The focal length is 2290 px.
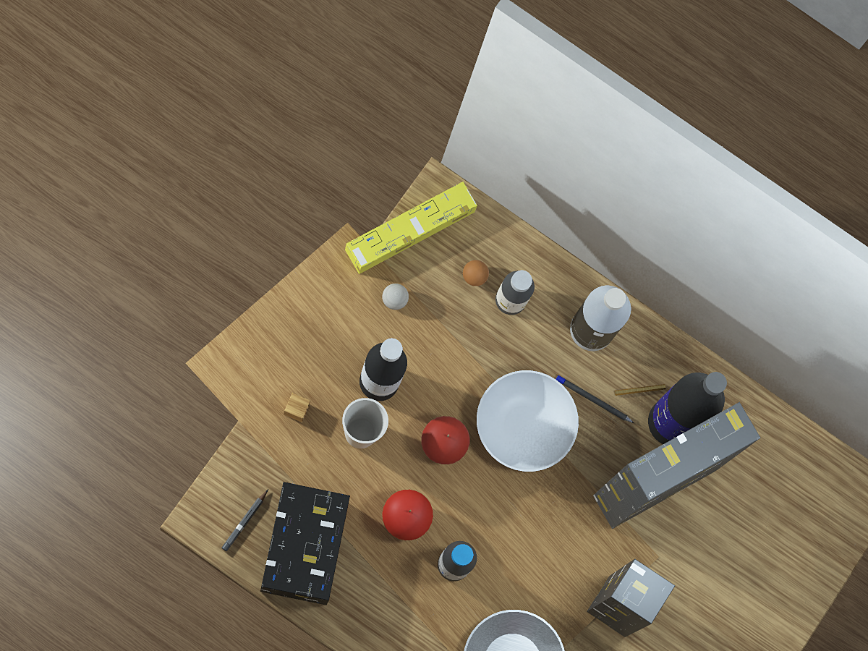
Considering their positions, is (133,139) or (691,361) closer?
(691,361)

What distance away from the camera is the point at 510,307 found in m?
3.432

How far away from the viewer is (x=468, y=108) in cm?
352.9

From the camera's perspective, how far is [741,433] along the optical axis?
10.398 feet

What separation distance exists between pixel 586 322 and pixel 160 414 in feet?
3.938

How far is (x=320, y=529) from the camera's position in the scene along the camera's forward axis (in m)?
3.305

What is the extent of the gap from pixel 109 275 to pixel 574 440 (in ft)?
4.193

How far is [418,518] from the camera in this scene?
332.2cm

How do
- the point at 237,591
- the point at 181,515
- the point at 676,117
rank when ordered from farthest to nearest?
the point at 237,591 > the point at 181,515 > the point at 676,117

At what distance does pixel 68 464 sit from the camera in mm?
4248

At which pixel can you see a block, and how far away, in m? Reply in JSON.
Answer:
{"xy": [296, 407], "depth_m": 3.378}

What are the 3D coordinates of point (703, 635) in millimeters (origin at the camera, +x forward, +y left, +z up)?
(3394, -400, -460)

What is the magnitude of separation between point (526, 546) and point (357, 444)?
0.297 meters

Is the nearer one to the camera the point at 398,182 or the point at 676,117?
the point at 676,117

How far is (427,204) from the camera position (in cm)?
345.8

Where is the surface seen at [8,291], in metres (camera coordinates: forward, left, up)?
(4.310, 0.802, 0.065)

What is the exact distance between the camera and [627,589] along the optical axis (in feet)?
10.457

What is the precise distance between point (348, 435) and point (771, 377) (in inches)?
31.80
